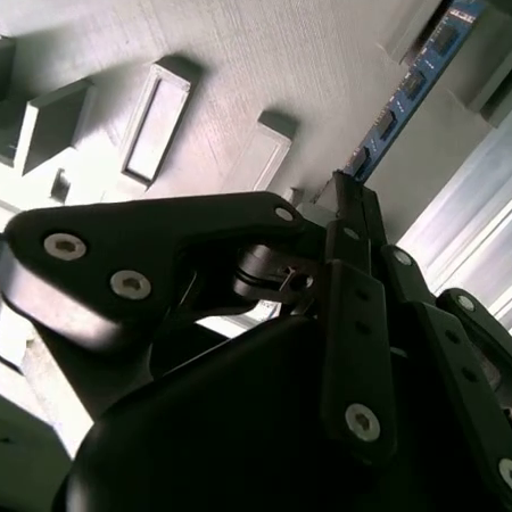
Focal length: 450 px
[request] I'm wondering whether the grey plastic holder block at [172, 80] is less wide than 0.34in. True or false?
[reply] False
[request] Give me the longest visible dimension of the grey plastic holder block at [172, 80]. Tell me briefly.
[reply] Best guess, 2.3in.
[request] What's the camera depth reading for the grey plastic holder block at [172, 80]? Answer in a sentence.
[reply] I'd say 7.2in.
